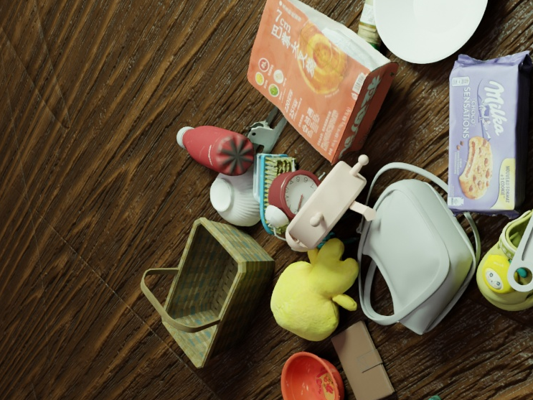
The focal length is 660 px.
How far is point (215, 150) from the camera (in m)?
1.15
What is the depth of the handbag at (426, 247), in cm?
94.0
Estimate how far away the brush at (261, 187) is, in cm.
111.6
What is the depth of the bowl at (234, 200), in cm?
117.9
